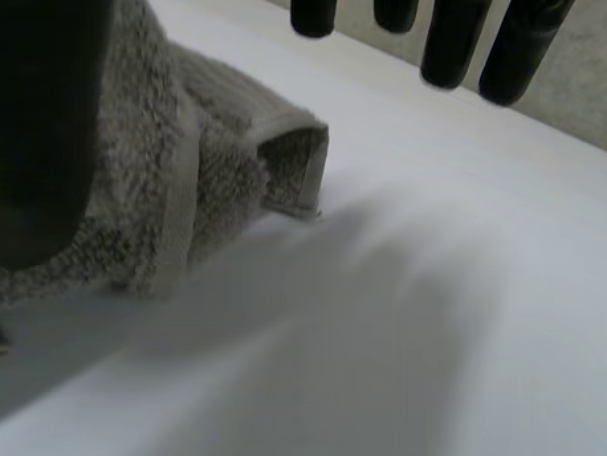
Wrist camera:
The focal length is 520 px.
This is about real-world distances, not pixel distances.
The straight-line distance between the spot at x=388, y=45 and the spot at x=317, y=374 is 0.471 metres.
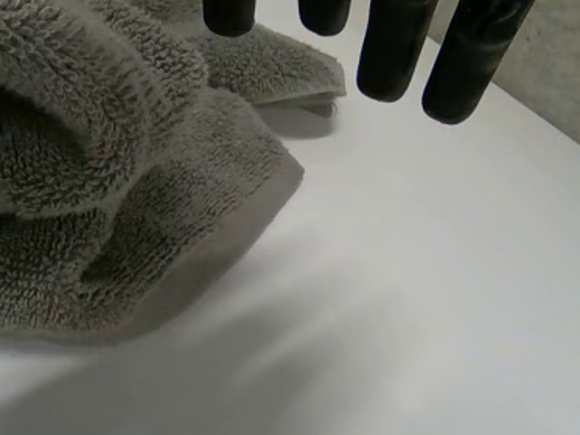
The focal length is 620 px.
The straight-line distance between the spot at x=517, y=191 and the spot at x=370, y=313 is 0.258 metres.
